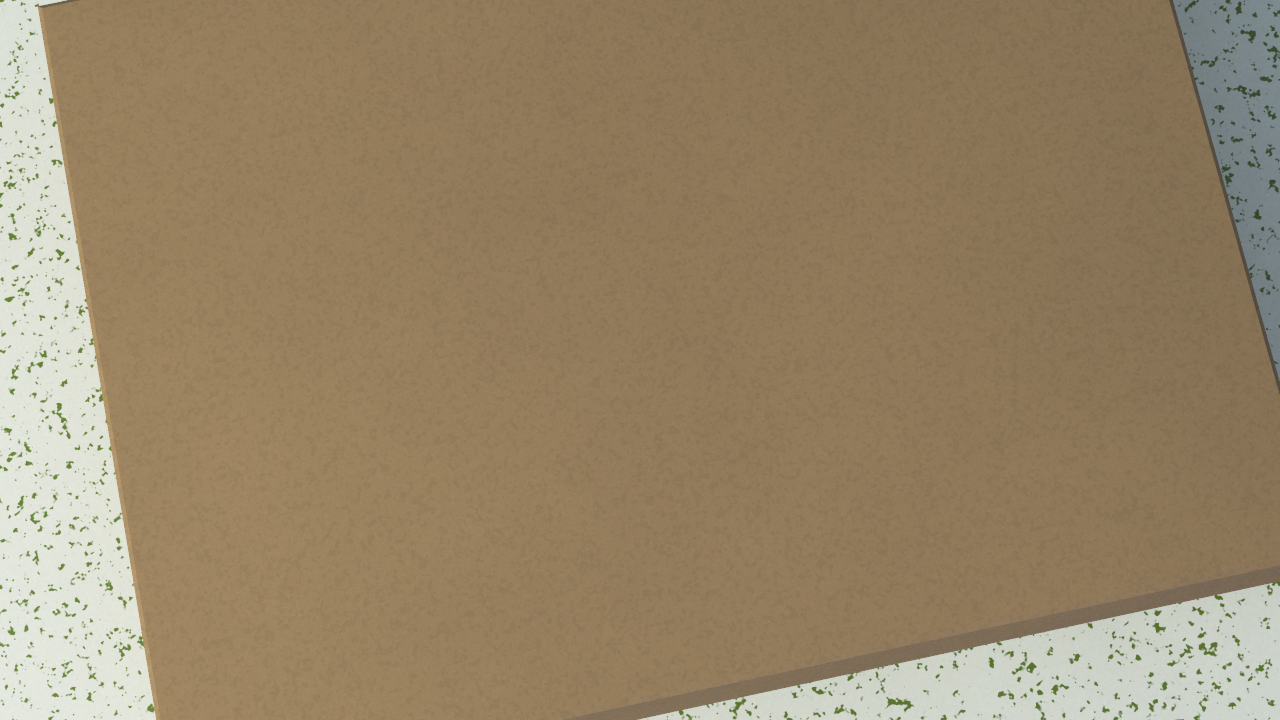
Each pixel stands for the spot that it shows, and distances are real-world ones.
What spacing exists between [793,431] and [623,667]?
0.044 m

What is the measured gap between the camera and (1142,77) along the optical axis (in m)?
0.382

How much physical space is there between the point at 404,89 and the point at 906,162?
0.079 meters

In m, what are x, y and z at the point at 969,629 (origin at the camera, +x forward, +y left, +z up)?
(0.363, -0.049, -0.040)

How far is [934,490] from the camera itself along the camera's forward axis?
1.205ft

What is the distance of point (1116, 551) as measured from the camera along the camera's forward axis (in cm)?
36.5

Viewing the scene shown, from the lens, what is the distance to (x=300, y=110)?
382 mm

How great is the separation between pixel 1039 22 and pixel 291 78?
0.118 meters

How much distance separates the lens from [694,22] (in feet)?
1.262

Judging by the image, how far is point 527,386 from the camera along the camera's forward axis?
0.372 meters

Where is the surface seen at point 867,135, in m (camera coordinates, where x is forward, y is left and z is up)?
(0.380, -0.035, 0.035)

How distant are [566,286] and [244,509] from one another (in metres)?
0.059

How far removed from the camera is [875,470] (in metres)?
0.368

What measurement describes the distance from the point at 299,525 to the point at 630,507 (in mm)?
50

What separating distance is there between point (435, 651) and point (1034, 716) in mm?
97

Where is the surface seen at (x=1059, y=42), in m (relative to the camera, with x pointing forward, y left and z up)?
(0.383, -0.066, 0.050)

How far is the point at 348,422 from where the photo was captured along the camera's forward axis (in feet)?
1.216

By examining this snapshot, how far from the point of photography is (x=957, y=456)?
368 mm
